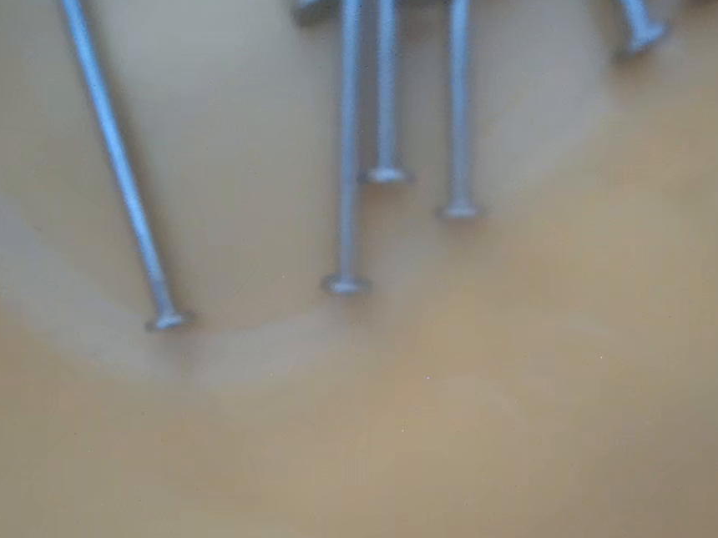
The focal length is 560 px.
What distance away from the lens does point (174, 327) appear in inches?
3.32

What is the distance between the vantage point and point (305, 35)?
7.9 centimetres

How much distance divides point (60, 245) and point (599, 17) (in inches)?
3.14

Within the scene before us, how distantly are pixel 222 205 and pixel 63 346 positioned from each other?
0.033 metres

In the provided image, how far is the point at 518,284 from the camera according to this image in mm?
80

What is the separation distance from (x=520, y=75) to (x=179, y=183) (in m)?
0.049

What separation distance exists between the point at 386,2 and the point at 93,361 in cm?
6.4

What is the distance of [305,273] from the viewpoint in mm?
83

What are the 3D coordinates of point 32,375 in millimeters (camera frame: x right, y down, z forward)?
(-50, 16, 87)

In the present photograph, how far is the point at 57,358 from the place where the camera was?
3.42 inches

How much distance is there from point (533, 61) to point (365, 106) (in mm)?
23

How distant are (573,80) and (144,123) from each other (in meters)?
0.058

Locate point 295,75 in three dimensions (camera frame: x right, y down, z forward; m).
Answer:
(-0.008, -0.023, 0.079)

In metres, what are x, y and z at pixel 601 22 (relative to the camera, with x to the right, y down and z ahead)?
(0.031, -0.029, 0.076)

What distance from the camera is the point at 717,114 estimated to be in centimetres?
7.7

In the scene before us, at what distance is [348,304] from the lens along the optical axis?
8.3 cm

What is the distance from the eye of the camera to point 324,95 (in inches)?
3.12

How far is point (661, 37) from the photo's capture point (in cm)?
7.6
